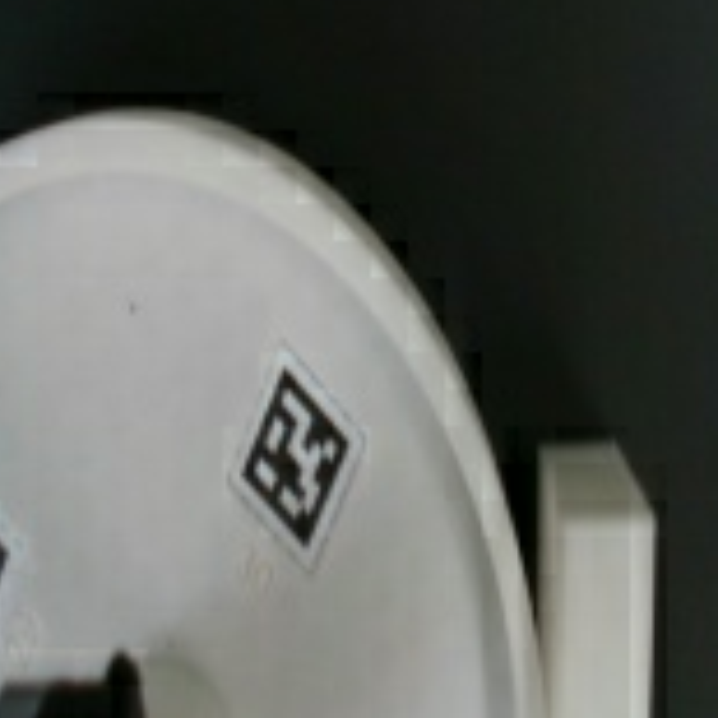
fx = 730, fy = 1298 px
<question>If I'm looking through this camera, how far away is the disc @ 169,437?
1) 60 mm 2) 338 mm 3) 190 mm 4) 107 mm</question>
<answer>3</answer>
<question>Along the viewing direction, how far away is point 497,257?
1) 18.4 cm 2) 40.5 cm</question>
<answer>1</answer>
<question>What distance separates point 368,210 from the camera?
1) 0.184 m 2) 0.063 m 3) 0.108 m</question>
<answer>1</answer>
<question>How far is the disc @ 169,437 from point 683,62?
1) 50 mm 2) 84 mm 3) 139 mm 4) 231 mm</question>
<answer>3</answer>
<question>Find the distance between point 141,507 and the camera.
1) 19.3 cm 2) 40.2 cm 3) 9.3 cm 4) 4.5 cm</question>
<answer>1</answer>
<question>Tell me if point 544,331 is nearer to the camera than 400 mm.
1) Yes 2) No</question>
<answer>1</answer>
